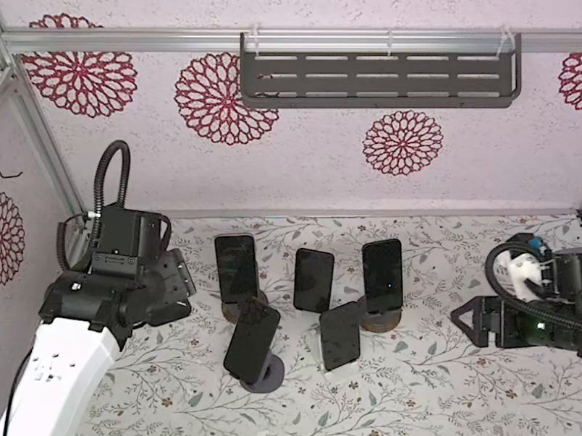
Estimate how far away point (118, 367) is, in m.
0.992
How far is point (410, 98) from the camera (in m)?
0.955
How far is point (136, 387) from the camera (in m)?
0.965
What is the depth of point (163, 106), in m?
1.069
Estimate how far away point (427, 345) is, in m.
1.024
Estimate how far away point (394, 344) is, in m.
1.022
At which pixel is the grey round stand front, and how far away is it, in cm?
(272, 373), 98.4 cm
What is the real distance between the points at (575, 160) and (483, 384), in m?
0.558
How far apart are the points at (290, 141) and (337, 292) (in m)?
0.334
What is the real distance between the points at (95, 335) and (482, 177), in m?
0.975
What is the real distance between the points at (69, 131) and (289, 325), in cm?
60.2
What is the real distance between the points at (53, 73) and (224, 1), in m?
0.359
